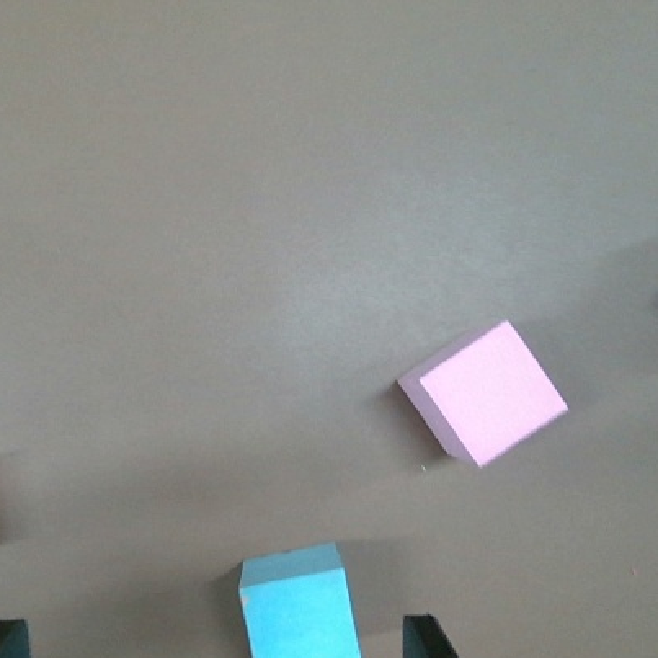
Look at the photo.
Question: is the gripper right of the light blue block at pixel x=294, y=595
Return a boolean.
Answer: false

Question: With 40 cm more along my pointing direction, would I still be short of the light blue block at pixel x=294, y=595? Return a boolean.
Answer: false

